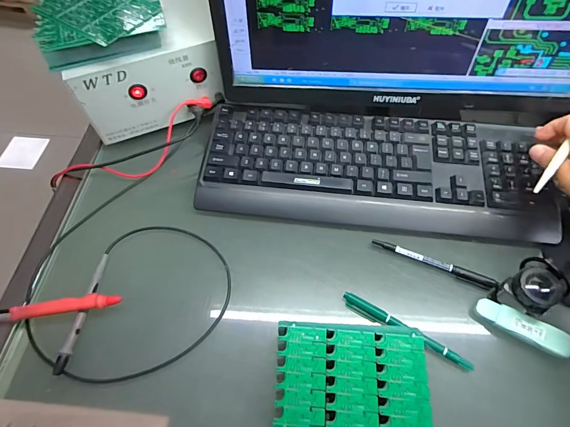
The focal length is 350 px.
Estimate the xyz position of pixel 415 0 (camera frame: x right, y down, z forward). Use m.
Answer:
(0.135, -0.220, 0.361)

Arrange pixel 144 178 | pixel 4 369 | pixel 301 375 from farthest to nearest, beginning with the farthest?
pixel 144 178
pixel 4 369
pixel 301 375

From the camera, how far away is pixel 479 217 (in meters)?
0.417

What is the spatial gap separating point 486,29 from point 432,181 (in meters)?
0.171

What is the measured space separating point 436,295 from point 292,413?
208 mm

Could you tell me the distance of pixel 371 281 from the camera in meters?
0.400

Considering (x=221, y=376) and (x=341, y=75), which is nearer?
(x=221, y=376)

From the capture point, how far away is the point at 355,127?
0.465 metres

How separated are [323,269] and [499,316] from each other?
0.616 feet

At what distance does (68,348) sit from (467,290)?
42.8cm

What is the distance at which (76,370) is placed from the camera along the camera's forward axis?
347mm

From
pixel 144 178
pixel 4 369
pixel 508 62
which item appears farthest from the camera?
pixel 144 178

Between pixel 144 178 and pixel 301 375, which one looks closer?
pixel 301 375

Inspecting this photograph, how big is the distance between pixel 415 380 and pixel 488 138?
1.067 feet

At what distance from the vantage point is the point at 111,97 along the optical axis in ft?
1.452

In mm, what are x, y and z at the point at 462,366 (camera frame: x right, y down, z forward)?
(176, 152, 345)

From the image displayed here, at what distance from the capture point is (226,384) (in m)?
0.350

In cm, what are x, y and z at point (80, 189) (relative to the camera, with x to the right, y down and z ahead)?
(-27.5, -3.3, 47.0)

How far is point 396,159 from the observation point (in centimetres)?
44.1

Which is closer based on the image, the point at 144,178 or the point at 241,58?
the point at 241,58

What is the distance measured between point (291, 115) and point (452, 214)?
0.793 ft

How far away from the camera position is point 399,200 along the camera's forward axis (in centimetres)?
42.2

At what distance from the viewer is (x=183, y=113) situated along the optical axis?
0.501 meters
